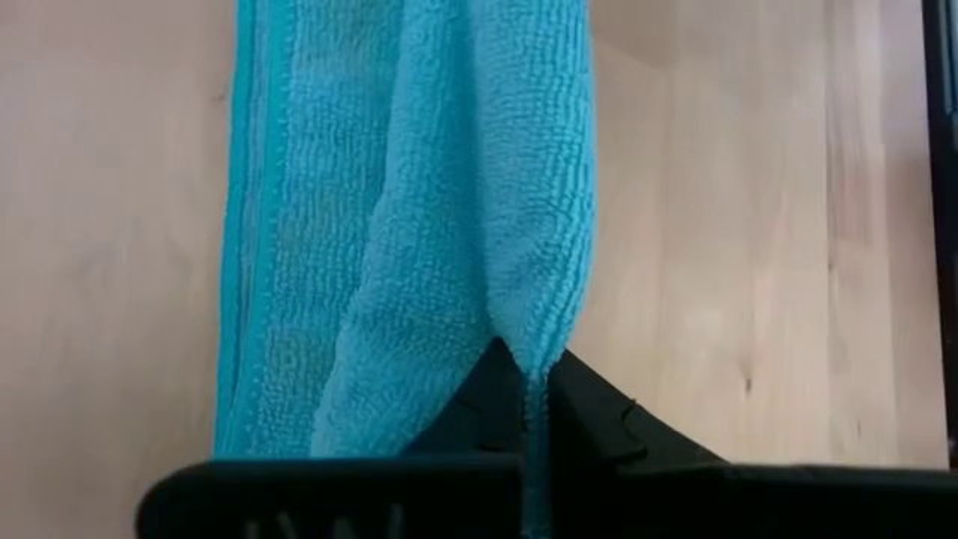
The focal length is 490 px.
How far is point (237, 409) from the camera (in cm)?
11.2
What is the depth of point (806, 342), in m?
0.207
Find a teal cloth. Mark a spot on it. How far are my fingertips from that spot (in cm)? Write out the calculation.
Where the fingertips would meet: at (528, 358), depth ≈ 11.0 cm
Teal cloth: at (448, 225), depth ≈ 11.3 cm
Forward = object depth - fingertip depth = 11.3 - 11.0 = 0.3 cm
Right of the fingertips ≈ -1.8 cm
Down from the fingertips ≈ -3.0 cm
Distance = √(forward² + right² + down²) = √(0.3² + (-1.8)² + (-3.0)²) = 3.5 cm
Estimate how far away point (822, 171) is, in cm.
22.6
